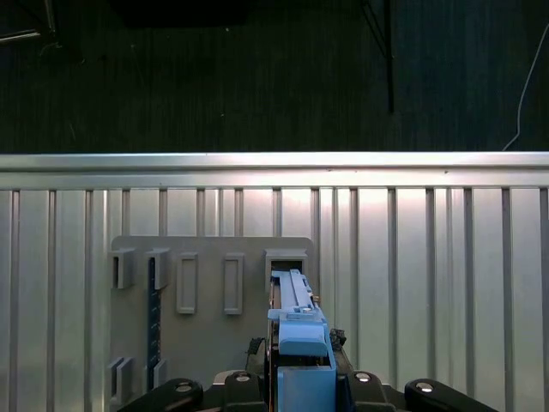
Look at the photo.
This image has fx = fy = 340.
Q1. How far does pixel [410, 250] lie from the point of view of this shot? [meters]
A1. The depth is 0.350 m.

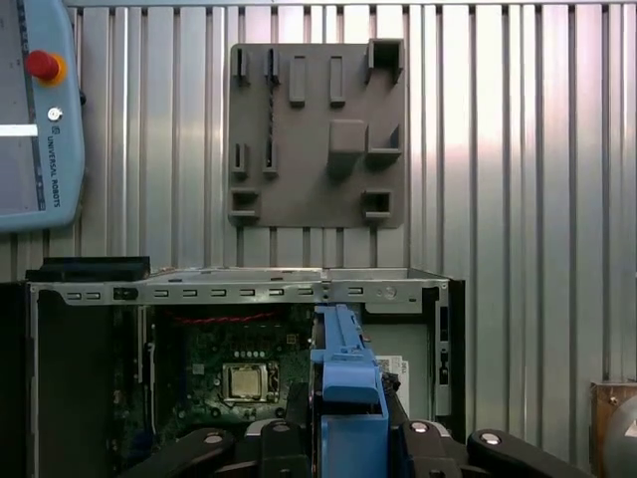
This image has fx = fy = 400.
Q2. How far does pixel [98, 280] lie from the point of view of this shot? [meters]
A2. The depth is 0.316 m.

